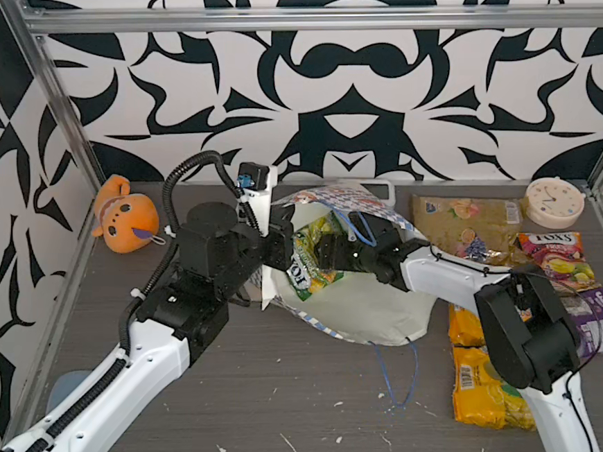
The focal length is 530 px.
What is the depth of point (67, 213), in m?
1.140
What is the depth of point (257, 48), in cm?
101.8
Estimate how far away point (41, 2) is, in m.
0.943
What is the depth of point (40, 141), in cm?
105.2
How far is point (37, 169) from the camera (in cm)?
104.4
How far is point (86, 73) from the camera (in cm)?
104.0
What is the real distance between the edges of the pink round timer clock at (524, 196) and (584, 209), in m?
0.129
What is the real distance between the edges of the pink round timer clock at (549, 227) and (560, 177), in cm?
13.4
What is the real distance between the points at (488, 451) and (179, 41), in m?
0.917
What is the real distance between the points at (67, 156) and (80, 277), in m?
0.275
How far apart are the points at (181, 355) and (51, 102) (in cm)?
77.4
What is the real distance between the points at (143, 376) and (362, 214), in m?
0.392
